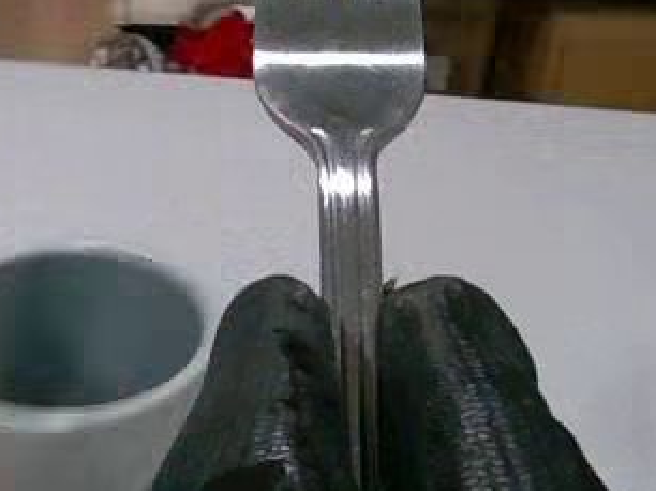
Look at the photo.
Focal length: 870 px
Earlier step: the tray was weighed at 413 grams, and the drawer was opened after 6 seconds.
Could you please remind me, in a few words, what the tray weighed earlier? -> 413 grams
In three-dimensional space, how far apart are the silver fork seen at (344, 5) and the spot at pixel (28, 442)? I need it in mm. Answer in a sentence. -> They're about 132 mm apart.
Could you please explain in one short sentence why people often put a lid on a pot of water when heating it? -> A lid traps heat, so the water boils sooner.
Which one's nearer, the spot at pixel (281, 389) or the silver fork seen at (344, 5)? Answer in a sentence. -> The nearer one is the spot at pixel (281, 389).
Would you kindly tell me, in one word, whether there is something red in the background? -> Yes
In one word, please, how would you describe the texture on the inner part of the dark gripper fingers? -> Ridged
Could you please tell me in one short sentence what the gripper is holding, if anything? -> The gripper is holding a shiny metal utensil that looks like a fork.
